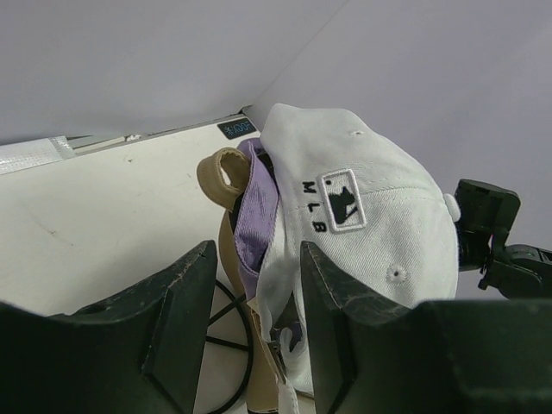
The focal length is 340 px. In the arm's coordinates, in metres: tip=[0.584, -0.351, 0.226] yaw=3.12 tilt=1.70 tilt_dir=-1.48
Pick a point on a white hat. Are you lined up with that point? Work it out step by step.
White hat: pixel (379, 234)
Going straight down, the gripper lands at: (257, 248)
Gap right in the image ≈ 0.041 m
Gap up in the image ≈ 0.008 m
Image right, in the arm's axes = (cos(yaw), sin(yaw)) = (cos(3.12), sin(3.12)) = (-1.000, 0.022)
Image up, in the arm's axes = (-sin(yaw), cos(yaw)) = (-0.022, -1.000)
Move = gap right × image right + gap up × image up = 0.041 × (-1.000, 0.022) + 0.008 × (-0.022, -1.000) = (-0.041, -0.007) m
New position = tip + move = (0.584, -0.351) + (-0.041, -0.007) = (0.543, -0.358) m
Length of the move = √((-0.041)² + (-0.007)²) = 0.042 m
Lined up (within 0.02 m)? 0.042 ≥ 0.02, so no
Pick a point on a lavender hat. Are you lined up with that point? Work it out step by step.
Lavender hat: pixel (260, 207)
Going straight down, the gripper lands at: (257, 248)
Gap right in the image ≈ -0.004 m
Gap up in the image ≈ 0.020 m
Image right, in the arm's axes = (cos(yaw), sin(yaw)) = (cos(3.12), sin(3.12)) = (-1.000, 0.022)
Image up, in the arm's axes = (-sin(yaw), cos(yaw)) = (-0.022, -1.000)
Move = gap right × image right + gap up × image up = -0.004 × (-1.000, 0.022) + 0.020 × (-0.022, -1.000) = (0.004, -0.020) m
New position = tip + move = (0.584, -0.351) + (0.004, -0.020) = (0.588, -0.371) m
Length of the move = √(0.004² + (-0.020)²) = 0.02040 m
Lined up (within 0.02 m)? 0.02040 ≥ 0.02, so no
